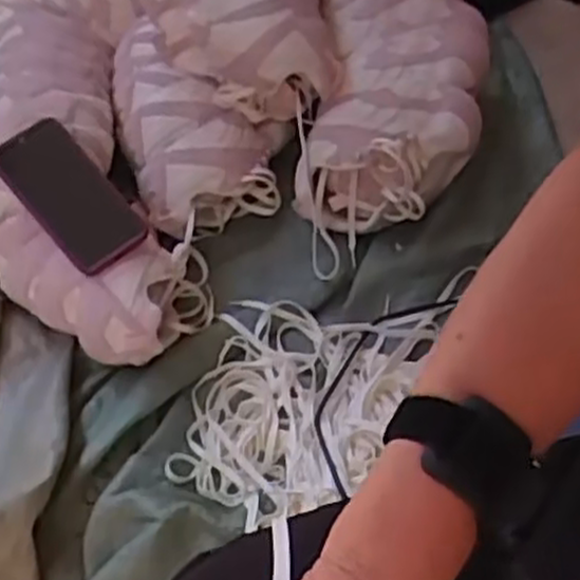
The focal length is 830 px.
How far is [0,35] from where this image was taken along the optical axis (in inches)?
42.43

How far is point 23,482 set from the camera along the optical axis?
2.614 ft

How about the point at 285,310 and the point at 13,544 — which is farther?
the point at 285,310

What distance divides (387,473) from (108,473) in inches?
22.82

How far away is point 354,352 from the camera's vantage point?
2.927ft

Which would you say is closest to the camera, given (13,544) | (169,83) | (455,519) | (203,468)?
(455,519)

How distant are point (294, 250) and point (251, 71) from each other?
200 millimetres

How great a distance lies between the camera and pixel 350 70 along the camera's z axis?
960 millimetres

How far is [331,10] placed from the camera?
3.314 feet

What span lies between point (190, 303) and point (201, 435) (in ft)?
0.549

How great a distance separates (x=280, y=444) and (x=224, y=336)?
137mm

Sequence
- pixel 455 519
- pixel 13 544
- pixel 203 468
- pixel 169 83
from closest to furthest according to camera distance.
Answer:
pixel 455 519 → pixel 13 544 → pixel 203 468 → pixel 169 83

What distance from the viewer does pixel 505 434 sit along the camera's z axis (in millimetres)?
311

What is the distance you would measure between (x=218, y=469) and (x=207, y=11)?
482 millimetres

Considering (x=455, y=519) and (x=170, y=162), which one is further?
(x=170, y=162)

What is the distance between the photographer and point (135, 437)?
0.852 metres

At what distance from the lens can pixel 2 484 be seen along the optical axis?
809 mm

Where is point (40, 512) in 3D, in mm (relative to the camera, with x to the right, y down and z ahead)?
(-215, 194, 733)

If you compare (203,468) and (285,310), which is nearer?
(203,468)

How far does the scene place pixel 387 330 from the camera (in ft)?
2.931

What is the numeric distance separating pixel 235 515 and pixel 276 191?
390mm

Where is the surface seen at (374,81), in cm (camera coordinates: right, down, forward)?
(9.6, -23.4, 94.9)

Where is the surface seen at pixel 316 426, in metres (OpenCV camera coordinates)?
(0.027, 0.138, 0.832)
